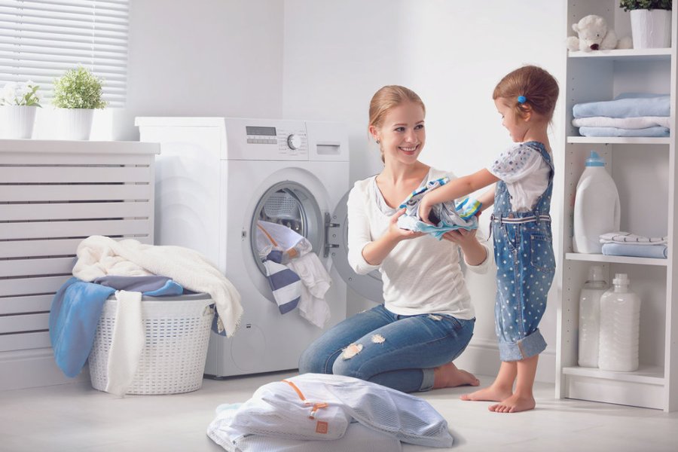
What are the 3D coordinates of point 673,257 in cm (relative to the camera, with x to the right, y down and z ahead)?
(102, 10, 292)

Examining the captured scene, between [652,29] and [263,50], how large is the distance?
1951 mm

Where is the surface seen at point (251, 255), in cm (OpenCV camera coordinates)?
(-32, 11, 353)

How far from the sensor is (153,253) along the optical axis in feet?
10.9

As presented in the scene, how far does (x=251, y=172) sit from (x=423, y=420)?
1.30m

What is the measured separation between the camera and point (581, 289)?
318 centimetres

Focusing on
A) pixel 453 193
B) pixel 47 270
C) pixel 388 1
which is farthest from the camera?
pixel 388 1

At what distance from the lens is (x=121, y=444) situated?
8.21ft

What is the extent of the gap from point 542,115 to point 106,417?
5.18ft

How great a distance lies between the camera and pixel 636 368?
10.1 ft

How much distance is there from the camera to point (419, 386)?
317cm

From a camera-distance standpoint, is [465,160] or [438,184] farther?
[465,160]

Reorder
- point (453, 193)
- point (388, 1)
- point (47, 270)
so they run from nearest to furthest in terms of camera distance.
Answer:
point (453, 193), point (47, 270), point (388, 1)

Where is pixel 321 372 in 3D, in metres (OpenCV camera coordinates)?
(-0.06, 0.49, 3.21)

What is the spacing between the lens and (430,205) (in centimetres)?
282

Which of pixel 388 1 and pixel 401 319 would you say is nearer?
pixel 401 319

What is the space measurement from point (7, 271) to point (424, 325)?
4.72 ft

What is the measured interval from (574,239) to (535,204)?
304mm

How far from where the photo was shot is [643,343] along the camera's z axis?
3.23 meters

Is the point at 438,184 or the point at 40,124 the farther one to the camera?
the point at 40,124

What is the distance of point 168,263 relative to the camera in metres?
3.25

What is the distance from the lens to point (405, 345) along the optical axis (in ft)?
9.99

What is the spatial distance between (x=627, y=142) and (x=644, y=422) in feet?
2.81
